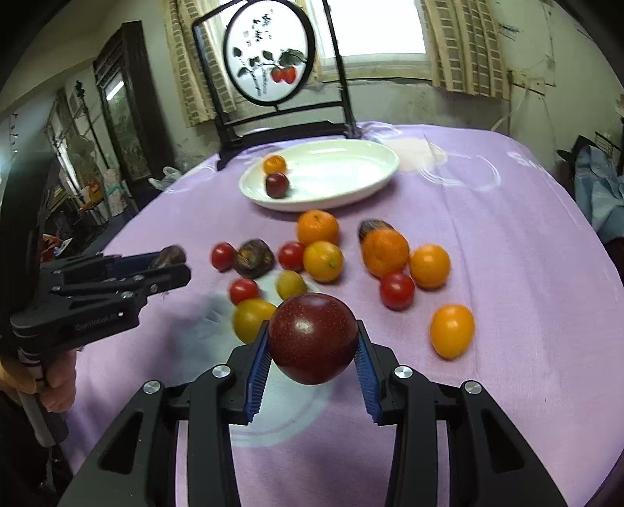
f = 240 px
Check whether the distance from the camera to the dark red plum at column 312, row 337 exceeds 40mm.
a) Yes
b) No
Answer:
a
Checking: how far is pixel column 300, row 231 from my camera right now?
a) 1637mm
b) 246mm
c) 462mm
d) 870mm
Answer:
b
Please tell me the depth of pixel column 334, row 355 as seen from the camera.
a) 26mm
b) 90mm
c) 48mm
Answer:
b
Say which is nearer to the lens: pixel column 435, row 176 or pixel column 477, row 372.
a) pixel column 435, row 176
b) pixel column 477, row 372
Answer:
b
